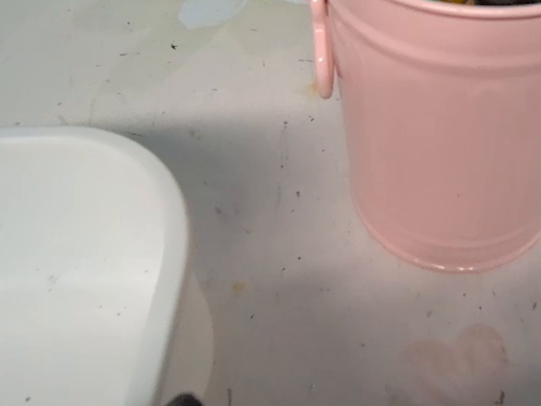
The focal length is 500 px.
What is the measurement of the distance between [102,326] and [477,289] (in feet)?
0.423

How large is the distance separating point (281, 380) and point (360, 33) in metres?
0.111

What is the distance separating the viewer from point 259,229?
0.215m

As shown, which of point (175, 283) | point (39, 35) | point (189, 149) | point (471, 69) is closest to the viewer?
point (471, 69)

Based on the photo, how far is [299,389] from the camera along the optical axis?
17.9 centimetres

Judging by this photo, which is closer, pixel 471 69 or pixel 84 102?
pixel 471 69

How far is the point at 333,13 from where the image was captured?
0.132m

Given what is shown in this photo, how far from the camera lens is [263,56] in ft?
0.923

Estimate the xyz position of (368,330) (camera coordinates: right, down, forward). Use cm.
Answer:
(3.5, 4.2, 18.3)

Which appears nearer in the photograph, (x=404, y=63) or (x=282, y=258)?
(x=404, y=63)

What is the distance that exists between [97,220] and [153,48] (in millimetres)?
143

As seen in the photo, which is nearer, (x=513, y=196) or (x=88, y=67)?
(x=513, y=196)

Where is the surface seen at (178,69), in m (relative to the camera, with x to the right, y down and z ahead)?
(-0.044, -0.066, 0.286)

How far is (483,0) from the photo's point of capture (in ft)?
0.329

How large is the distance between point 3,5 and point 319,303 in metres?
0.263

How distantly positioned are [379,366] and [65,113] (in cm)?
19.1

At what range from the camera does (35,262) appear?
0.206m

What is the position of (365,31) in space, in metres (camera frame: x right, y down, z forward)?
(0.023, -0.039, 0.121)

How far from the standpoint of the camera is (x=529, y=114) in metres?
0.120

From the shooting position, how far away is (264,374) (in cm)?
18.5

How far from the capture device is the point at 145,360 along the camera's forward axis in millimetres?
124

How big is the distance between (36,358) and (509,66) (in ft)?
0.573

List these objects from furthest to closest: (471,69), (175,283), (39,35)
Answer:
(39,35) > (175,283) > (471,69)
